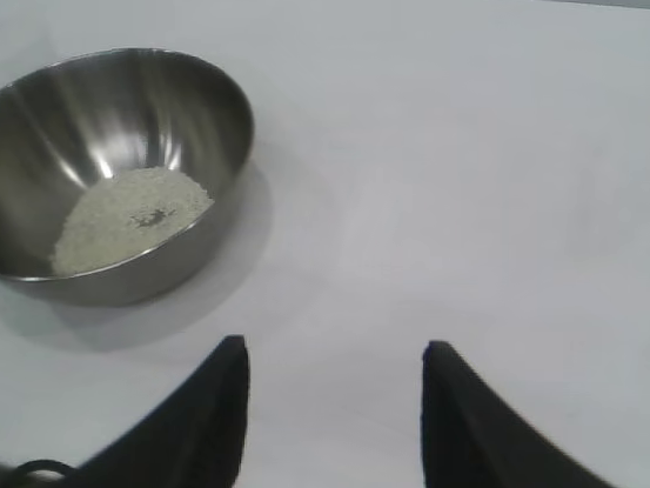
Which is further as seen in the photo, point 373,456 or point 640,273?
point 640,273

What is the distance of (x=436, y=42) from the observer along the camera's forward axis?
52.9cm

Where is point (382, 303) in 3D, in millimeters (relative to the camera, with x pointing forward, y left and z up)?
(363, -35, -36)

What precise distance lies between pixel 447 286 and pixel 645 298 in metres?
0.115

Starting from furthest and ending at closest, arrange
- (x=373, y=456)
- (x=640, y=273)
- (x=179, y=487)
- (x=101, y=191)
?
1. (x=101, y=191)
2. (x=640, y=273)
3. (x=373, y=456)
4. (x=179, y=487)

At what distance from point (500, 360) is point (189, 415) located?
27.6cm

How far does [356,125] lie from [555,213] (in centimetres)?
16.3

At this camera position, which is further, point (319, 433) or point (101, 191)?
point (101, 191)

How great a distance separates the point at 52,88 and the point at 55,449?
0.228 metres

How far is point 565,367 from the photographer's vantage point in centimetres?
33.0

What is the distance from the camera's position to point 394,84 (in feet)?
1.625

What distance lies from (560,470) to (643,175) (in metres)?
0.393

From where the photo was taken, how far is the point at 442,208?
40.7 cm

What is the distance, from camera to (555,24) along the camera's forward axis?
0.535m

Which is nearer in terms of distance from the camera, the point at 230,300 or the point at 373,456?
the point at 373,456

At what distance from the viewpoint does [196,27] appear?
0.568 meters

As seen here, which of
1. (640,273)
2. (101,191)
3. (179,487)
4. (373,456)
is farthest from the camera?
(101,191)

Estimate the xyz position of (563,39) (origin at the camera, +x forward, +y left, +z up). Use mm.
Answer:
(520, -209, 179)

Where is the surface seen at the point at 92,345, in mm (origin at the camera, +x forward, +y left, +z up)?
(360, 136, -59)

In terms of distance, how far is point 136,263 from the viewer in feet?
1.042

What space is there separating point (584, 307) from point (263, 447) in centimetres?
19.9

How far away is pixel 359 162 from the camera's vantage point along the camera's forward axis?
17.34 inches

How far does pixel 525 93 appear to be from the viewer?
0.477 metres
